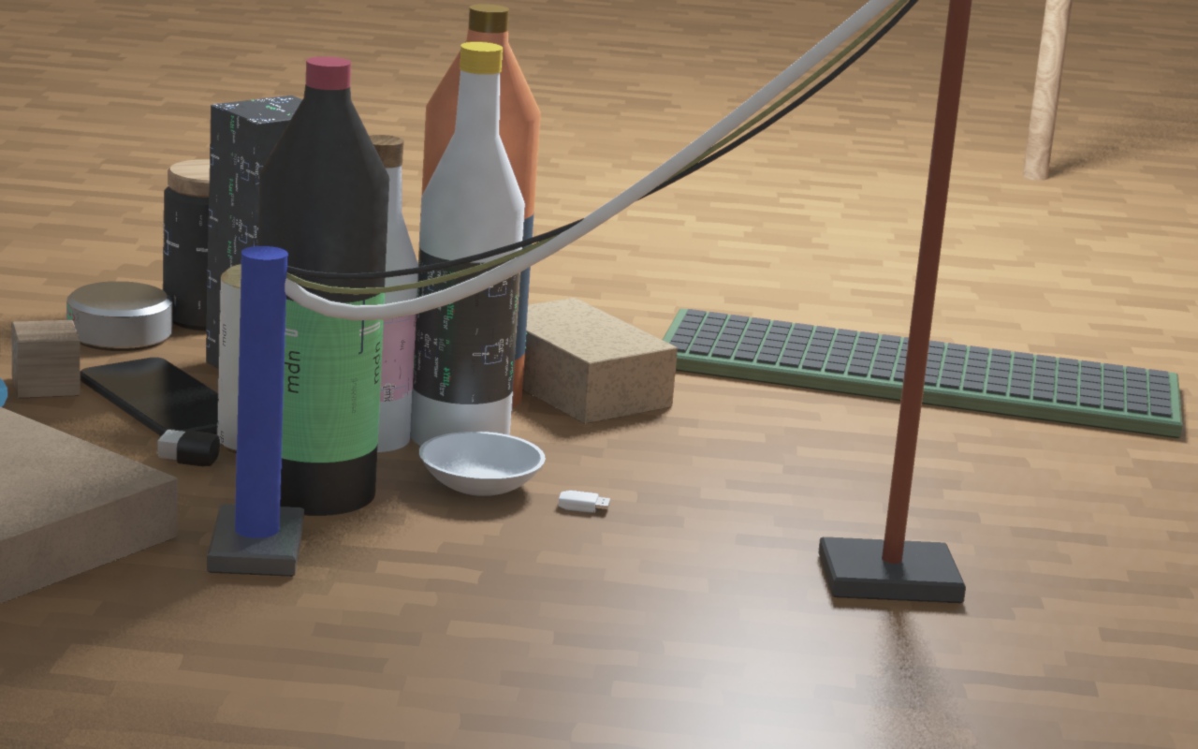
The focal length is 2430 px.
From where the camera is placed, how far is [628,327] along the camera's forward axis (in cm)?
196.2

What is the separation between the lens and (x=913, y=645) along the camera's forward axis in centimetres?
155.7

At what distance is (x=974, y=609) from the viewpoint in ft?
5.30

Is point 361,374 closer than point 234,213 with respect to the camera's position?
Yes

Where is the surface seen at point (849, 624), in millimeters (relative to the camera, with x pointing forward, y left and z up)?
(1579, -163, -163)

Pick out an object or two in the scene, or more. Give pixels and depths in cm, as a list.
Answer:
- box [594,362]: 187.6 cm
- plug [582,502]: 172.1 cm

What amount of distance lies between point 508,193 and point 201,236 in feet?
1.16

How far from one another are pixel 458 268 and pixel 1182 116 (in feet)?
5.21

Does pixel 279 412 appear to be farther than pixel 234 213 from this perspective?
No

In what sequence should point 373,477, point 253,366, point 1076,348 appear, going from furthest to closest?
point 1076,348, point 373,477, point 253,366

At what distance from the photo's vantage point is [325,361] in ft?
5.40

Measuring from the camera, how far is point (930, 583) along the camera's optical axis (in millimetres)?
1617

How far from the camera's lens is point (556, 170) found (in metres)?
2.61

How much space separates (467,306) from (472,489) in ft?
0.46

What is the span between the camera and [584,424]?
1.89 metres

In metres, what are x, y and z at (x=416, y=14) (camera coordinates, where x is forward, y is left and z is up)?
(3.340, 0.252, 0.496)

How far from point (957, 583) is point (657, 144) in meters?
1.21

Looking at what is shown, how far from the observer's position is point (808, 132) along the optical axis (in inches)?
112.44
